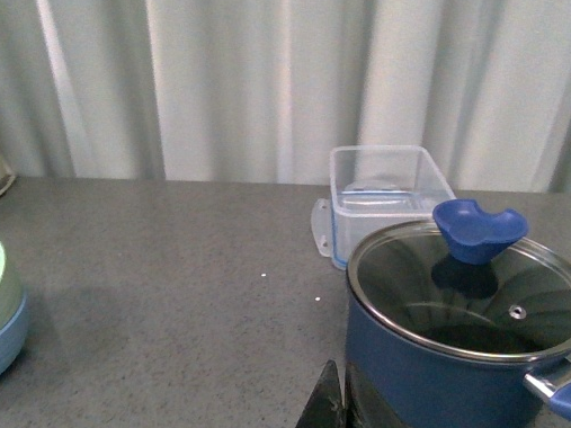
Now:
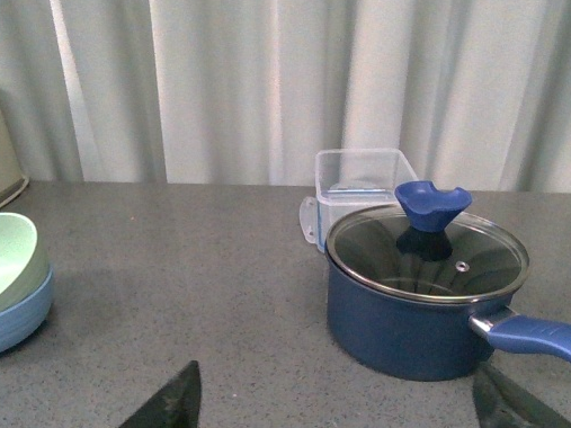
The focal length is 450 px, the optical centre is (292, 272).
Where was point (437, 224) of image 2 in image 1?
[484, 256]
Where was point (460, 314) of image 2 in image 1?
[513, 373]
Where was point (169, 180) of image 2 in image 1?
[168, 177]
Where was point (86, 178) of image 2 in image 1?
[78, 174]
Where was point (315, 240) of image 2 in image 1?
[330, 253]
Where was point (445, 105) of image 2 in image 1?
[474, 96]
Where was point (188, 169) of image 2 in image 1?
[189, 165]
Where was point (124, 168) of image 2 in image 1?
[119, 162]
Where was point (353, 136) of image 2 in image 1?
[370, 131]
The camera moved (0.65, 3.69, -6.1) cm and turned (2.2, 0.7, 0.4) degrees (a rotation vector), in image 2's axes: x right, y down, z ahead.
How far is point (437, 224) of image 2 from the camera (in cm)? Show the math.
In image 1: (484, 256)
Lens distortion: small
Corrected for the turn = (484, 256) rotated by (-2.2, -0.7, -0.4) degrees = (477, 272)
Parallax in y = 272 - 224 = 48 px
Pixels from centre = 272 - 272 = 0 px
Depth = (focal length * move down - pixels from centre * move ahead) / parallax = (450 * 3.69 - 0 * (-6.1)) / 48 = (1660.5 - 0) / 48 = 1660.5 / 48 = 34.6 cm
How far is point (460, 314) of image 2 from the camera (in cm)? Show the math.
In image 1: (513, 373)
Lens distortion: small
Corrected for the turn = (513, 373) rotated by (-2.2, -0.7, -0.4) degrees = (509, 389)
Parallax in y = 389 - 314 = 75 px
Pixels from centre = 389 - 272 = 117 px
Depth = (focal length * move down - pixels from centre * move ahead) / parallax = (450 * 3.69 - 117 * (-6.1)) / 75 = (1660.5 - (-713.7)) / 75 = 2374.2 / 75 = 31.7 cm
